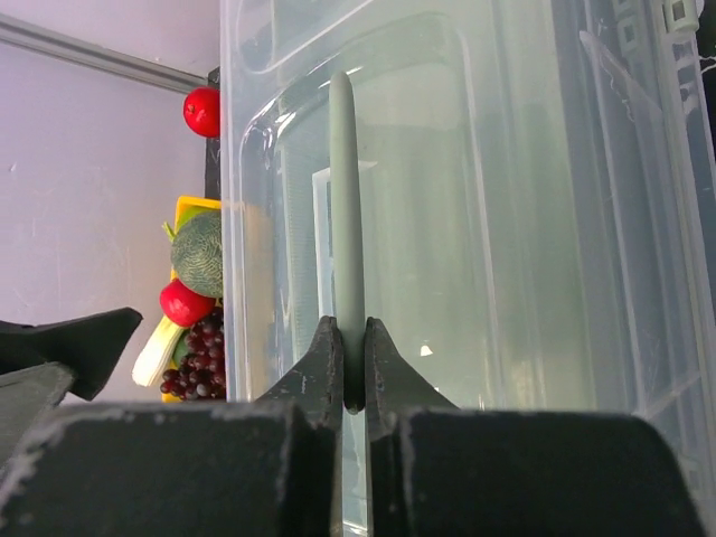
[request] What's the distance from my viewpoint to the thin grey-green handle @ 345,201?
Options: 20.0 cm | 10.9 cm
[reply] 10.9 cm
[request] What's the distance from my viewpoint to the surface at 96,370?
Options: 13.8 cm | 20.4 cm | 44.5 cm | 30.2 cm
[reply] 30.2 cm
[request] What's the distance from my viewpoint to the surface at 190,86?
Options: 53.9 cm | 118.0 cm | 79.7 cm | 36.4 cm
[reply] 79.7 cm
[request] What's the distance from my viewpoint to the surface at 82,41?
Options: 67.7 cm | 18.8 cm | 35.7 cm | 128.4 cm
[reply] 67.7 cm
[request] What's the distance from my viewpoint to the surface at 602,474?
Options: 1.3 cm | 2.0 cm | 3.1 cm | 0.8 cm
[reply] 3.1 cm
